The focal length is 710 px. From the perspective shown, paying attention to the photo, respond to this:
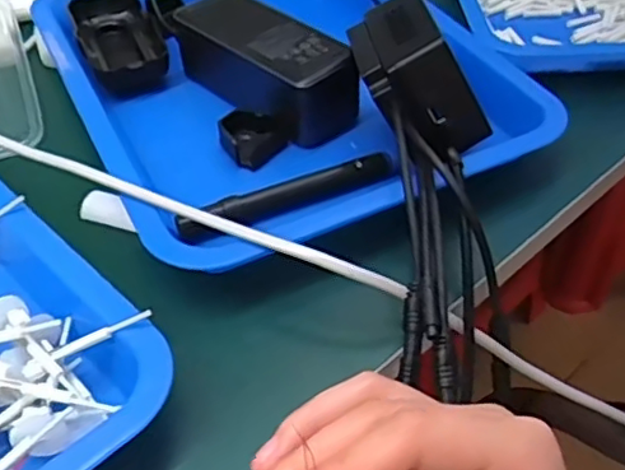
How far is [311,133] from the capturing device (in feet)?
1.44

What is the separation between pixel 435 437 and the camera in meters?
0.21

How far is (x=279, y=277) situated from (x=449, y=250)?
3.46 inches

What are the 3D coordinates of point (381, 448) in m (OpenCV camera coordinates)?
(0.020, 0.062, 0.204)

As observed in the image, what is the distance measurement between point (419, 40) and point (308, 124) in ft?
0.30

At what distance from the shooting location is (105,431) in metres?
0.29

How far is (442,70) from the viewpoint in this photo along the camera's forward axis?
0.38m

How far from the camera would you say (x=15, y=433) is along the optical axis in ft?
0.95

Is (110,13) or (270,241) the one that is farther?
(110,13)

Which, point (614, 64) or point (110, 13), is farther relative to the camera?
point (110, 13)

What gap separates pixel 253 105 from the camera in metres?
0.46

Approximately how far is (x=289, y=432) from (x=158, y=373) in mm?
85

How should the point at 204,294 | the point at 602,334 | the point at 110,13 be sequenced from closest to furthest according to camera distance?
the point at 204,294 < the point at 110,13 < the point at 602,334

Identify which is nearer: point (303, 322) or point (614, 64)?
point (303, 322)

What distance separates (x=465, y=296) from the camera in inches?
13.76

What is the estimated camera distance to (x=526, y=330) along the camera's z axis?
129.2 cm

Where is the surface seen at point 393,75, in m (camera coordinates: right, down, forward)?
(0.043, -0.084, 0.369)

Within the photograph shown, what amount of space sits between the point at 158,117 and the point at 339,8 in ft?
0.72

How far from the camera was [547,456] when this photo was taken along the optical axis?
21.7 cm

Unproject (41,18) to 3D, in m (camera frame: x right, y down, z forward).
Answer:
(-0.192, -0.154, 0.512)

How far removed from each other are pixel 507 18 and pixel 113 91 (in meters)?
0.31

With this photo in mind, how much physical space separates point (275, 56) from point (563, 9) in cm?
26.3

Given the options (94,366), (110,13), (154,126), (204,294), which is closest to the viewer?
(94,366)
